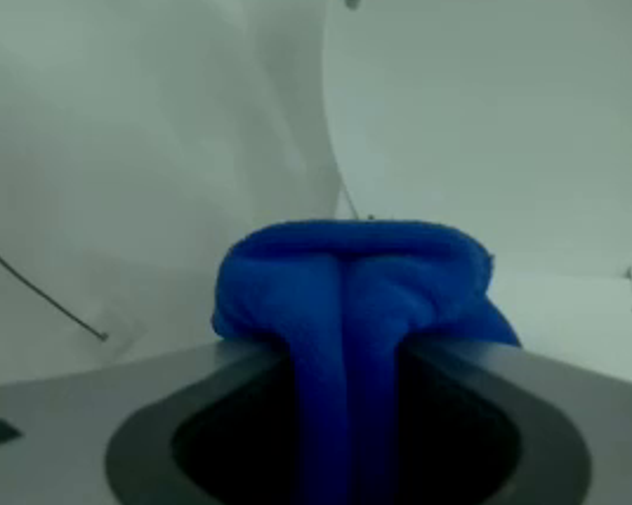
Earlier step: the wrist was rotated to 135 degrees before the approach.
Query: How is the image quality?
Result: Dim and slightly blurry, with a greenish tint
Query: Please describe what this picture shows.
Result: A folded piece of soft blue fabric hangs between the dark jaws of a gripper, with plain pale surfaces behind it.
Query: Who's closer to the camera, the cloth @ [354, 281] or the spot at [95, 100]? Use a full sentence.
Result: Comparing the cloth @ [354, 281] with the spot at [95, 100], the nearer to the camera is the cloth @ [354, 281].
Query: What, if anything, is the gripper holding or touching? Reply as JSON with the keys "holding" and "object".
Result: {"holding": true, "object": "blue cloth"}
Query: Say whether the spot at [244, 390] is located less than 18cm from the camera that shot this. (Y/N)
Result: Y
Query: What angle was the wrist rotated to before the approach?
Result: 135 degrees
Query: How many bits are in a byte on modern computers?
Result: Eight bits
